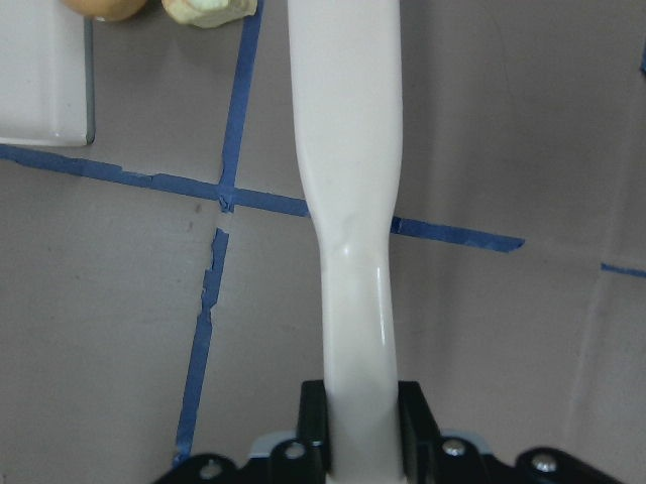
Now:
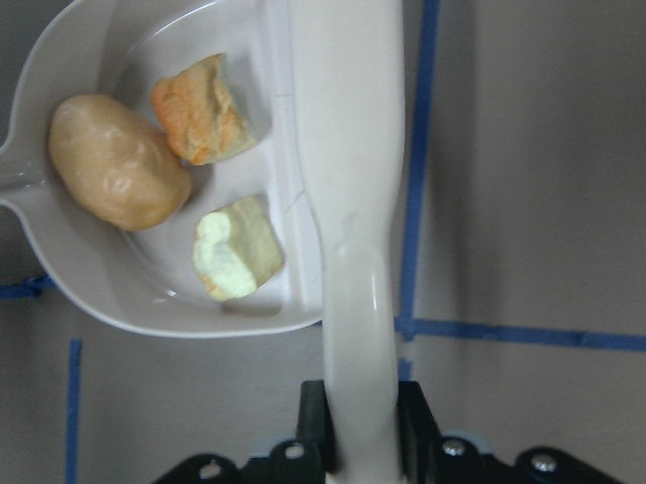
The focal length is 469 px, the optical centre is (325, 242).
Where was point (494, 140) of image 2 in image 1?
hidden
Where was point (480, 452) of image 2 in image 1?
on the gripper
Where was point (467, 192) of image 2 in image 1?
hidden
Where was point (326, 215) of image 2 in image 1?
moved
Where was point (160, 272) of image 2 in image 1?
out of view
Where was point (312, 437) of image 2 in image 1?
on the gripper
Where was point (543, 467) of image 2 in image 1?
on the gripper
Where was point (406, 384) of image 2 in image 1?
on the gripper
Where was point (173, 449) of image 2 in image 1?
out of view
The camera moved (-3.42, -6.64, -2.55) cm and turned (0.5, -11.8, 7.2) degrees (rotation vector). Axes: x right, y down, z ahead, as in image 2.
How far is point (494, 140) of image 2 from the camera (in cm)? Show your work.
In image 1: hidden, so can't triangulate
Depth by eye ≈ 29.5 cm
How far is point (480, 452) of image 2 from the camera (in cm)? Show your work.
In image 1: it moves with the camera, so can't triangulate
Depth by eye ≈ 11.4 cm
